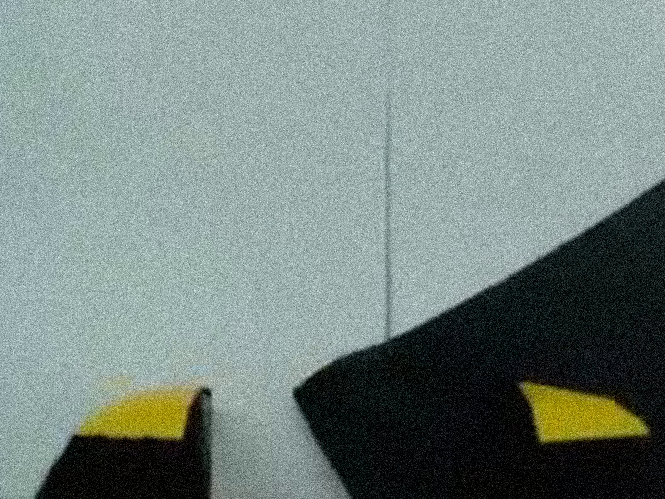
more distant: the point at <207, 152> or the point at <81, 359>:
the point at <207, 152>
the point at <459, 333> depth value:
14.1 centimeters
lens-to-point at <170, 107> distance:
20.3 centimeters
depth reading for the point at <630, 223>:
15.4 centimeters
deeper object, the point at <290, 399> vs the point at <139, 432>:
the point at <290, 399>
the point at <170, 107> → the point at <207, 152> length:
3.4 centimeters
